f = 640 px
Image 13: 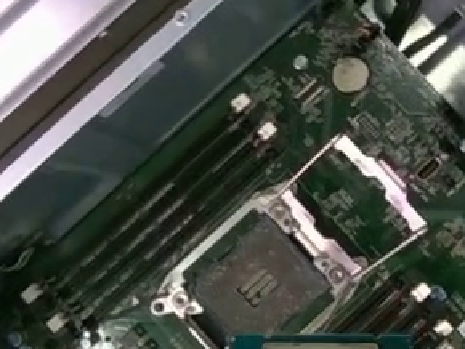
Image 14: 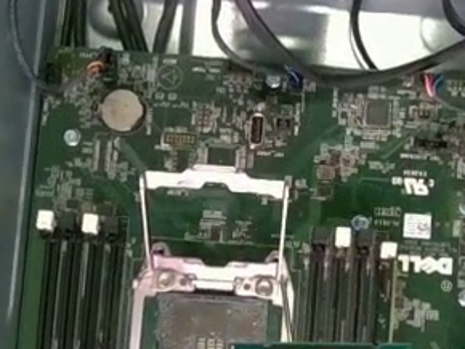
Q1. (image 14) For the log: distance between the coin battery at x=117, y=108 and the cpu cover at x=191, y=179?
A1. approx. 1.9 inches

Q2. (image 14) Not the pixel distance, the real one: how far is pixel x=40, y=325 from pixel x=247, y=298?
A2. approx. 3.8 inches

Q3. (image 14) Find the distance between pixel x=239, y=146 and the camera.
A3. approx. 12.1 inches

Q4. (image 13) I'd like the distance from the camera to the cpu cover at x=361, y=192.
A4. approx. 13.4 inches

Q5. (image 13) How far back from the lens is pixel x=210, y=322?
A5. approx. 13.5 inches

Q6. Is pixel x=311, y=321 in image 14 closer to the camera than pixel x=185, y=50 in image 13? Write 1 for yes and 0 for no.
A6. 0

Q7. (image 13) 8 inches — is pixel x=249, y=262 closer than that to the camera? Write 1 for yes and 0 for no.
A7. 0

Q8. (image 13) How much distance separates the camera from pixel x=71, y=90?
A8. approx. 8.0 inches

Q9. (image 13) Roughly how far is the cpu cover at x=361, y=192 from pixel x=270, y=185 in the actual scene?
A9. approx. 2.0 inches

